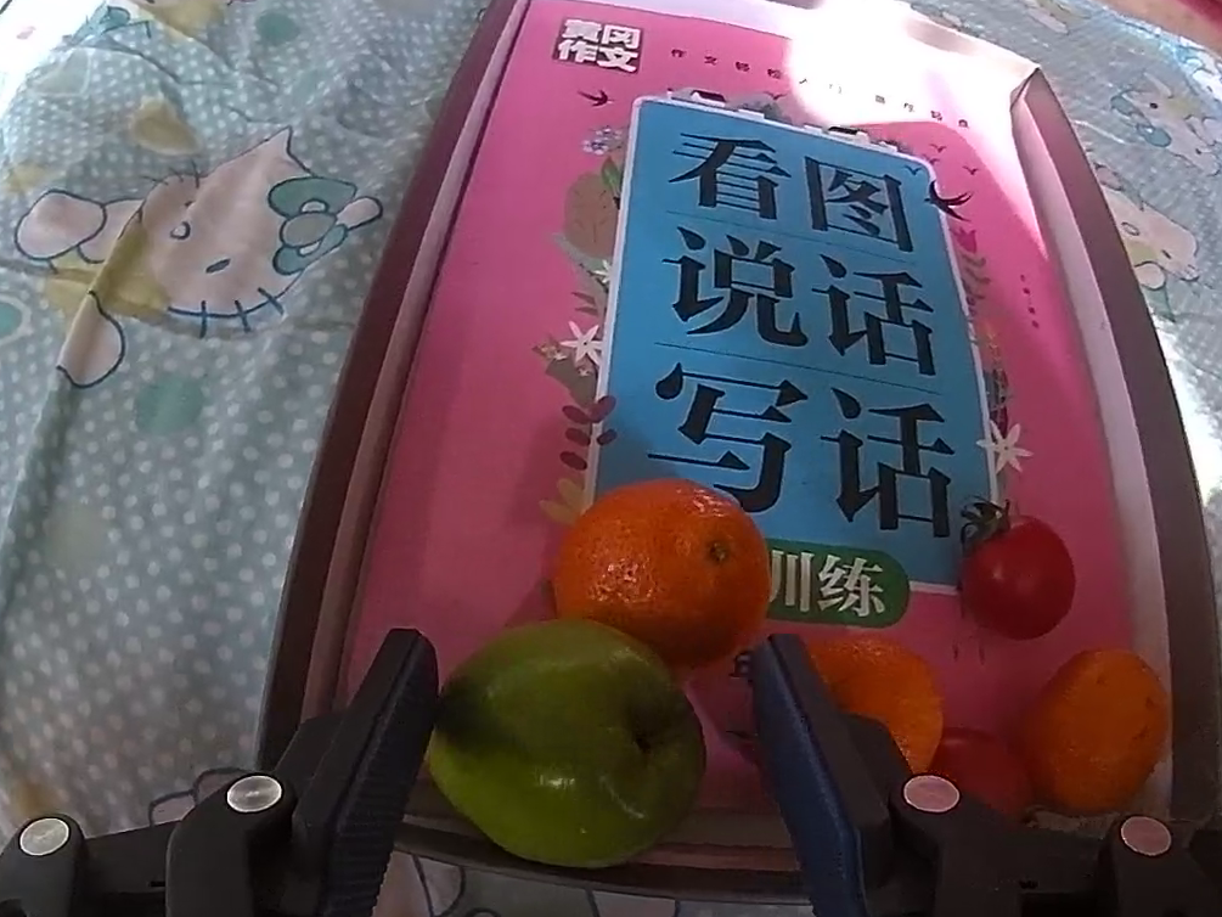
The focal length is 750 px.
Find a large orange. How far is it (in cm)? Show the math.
Pixel: (663, 572)
Edges: (573, 523), (765, 617)
Apparent size = sqrt((765 - 573)**2 + (617 - 523)**2) = 214 px
Physical size ~ 4.1 cm
Distance = focal length * physical size / apparent size = 750 * 4.1 / 214 = 14.4 cm
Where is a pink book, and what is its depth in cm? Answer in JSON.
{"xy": [788, 304], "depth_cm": 20.3}
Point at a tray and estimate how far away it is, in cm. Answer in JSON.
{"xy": [1135, 304], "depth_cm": 19.7}
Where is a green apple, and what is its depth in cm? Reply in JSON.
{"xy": [566, 742], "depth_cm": 10.4}
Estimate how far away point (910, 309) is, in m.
0.21
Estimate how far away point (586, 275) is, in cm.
20.0
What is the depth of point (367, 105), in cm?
22.1
